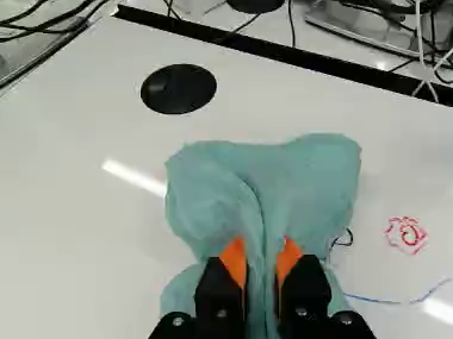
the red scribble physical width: 3 cm
